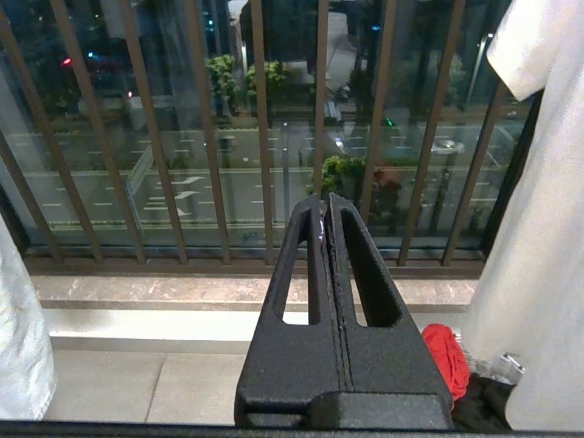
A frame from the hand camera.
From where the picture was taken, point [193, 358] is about 134.8 cm away.
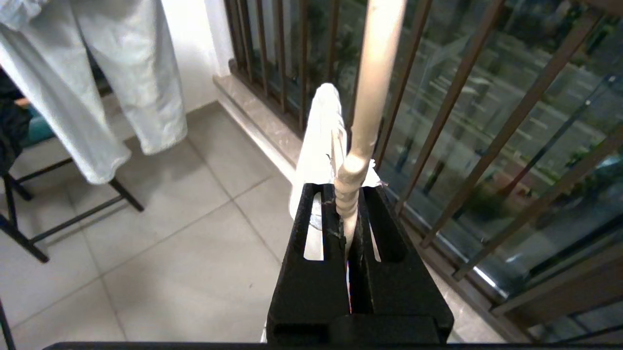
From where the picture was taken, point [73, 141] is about 94.7 cm away.
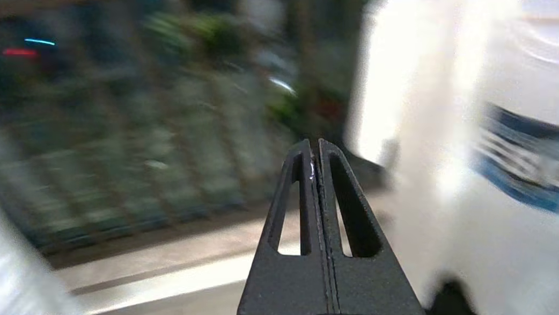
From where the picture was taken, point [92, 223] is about 121.0 cm away.
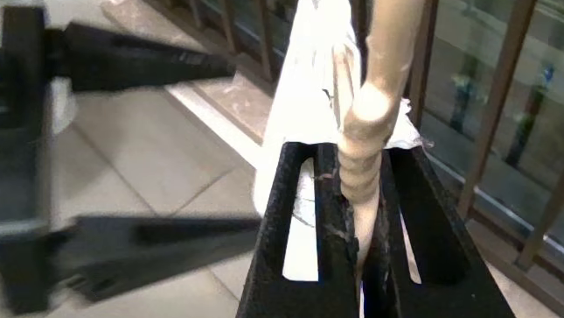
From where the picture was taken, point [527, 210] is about 91.8 cm away.
